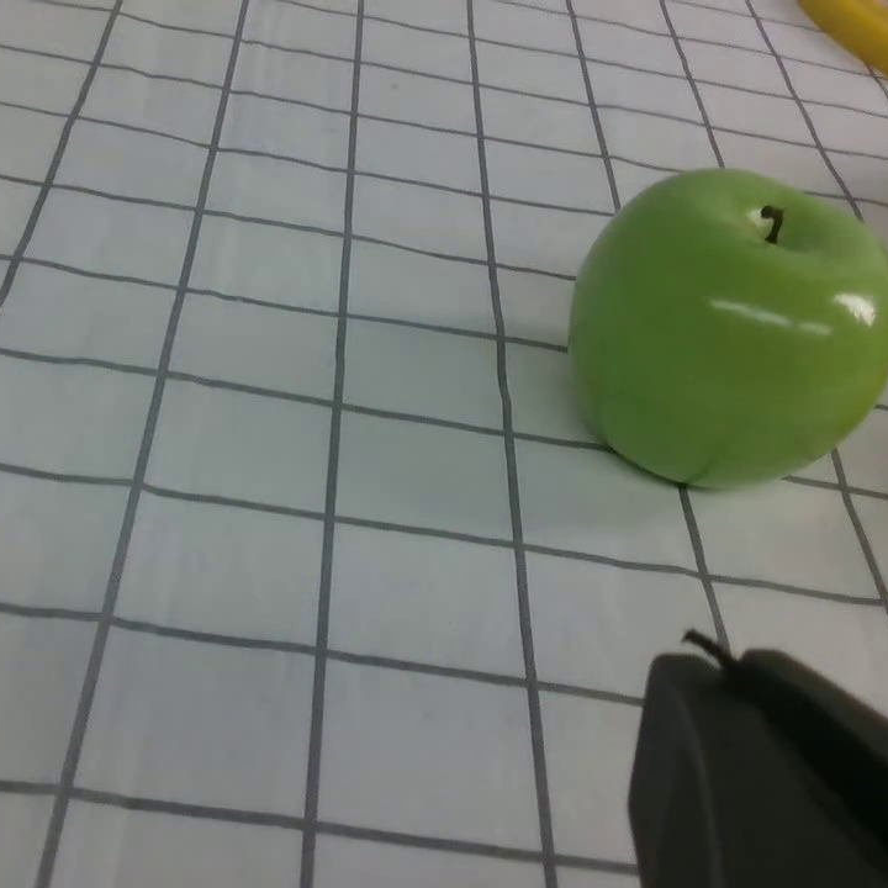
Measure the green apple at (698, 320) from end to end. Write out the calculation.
True size ≈ 7.7 cm
Edge pixels: (581, 270), (877, 397)
Size in the image = √((877 - 581)² + (397 - 270)²) = 322 px
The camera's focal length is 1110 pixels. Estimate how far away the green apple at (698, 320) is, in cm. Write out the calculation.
Depth = focal length · true size / size in the image = 1110 · 7.7 / 322 = 26.5 cm
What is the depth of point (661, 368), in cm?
27.3
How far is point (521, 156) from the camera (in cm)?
41.5
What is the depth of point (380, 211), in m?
0.374
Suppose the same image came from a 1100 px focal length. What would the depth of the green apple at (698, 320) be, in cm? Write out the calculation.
Depth = focal length · true size / size in the image = 1100 · 7.7 / 322 = 26.3 cm
